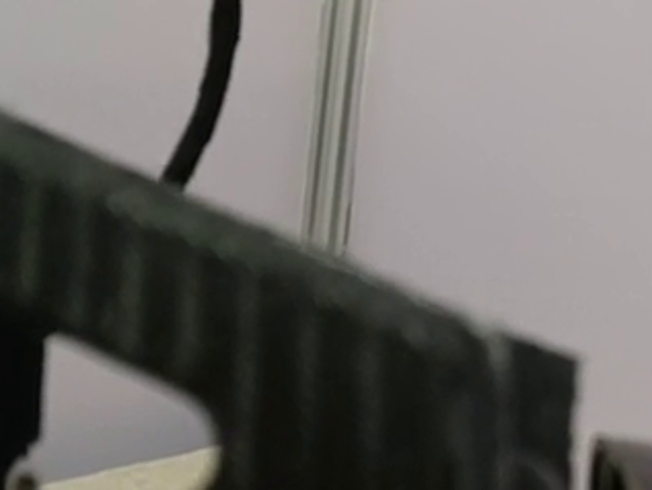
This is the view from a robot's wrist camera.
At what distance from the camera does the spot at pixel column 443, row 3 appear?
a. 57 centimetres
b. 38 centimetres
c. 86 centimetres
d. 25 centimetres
c
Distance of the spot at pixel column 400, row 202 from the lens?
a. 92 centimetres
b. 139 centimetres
a
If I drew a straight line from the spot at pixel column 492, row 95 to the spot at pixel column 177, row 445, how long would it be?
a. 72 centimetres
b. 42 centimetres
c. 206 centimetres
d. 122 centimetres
b
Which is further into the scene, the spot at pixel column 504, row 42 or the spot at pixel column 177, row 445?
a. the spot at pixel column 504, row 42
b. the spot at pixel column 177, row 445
b
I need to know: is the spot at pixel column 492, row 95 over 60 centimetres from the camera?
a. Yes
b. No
a
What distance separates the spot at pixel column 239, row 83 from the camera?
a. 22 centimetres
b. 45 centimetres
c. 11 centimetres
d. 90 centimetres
d
